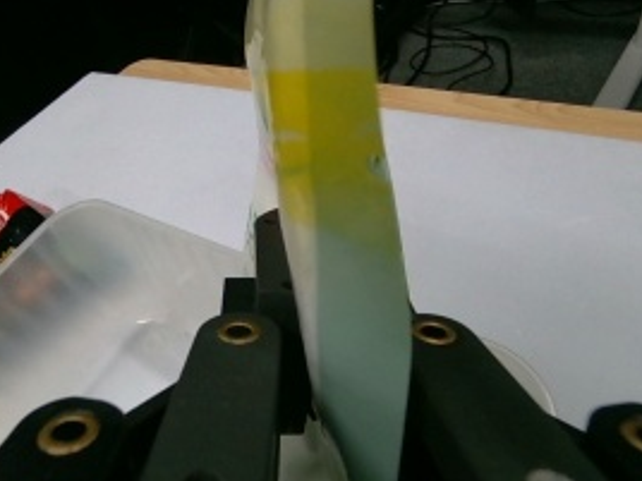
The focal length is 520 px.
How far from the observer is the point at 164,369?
0.284m

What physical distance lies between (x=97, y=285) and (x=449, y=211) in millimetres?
213

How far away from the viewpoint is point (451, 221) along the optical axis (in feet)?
1.049

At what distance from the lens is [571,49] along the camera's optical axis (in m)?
1.551

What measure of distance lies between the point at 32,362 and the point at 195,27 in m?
1.386

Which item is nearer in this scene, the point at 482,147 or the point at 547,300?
the point at 547,300

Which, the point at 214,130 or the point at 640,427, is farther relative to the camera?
the point at 214,130

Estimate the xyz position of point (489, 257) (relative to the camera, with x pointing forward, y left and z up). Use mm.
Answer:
(297, -91, -9)

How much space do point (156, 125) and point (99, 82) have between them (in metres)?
0.148

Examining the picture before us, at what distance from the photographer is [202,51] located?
59.11 inches

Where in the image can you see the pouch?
(329, 135)

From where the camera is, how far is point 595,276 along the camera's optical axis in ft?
0.913

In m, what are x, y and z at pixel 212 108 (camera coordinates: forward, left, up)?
(0.462, 0.099, 0.120)

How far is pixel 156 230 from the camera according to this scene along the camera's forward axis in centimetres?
23.2

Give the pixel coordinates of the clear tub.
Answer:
[63, 305]

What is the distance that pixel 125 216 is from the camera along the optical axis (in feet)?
0.788

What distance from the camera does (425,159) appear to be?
1.184 ft

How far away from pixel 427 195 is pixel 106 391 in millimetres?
226

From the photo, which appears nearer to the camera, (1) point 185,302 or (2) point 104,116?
(1) point 185,302
